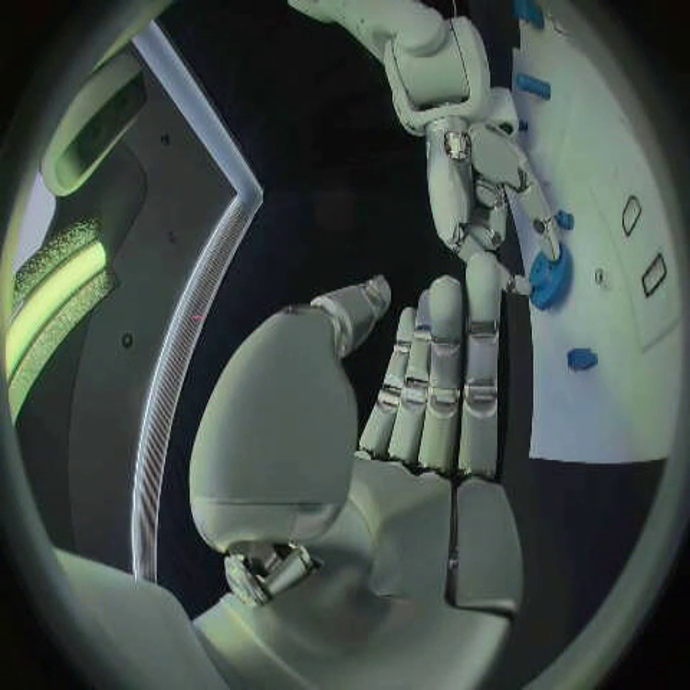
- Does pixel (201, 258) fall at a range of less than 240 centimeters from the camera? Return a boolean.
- true
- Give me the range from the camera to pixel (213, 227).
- I'd say 123.9 centimeters.
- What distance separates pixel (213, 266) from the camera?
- Roughly 122.2 centimeters from the viewpoint.
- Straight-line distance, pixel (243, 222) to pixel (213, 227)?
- My estimate is 29.2 centimeters.
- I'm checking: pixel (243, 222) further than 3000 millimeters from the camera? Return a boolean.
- false
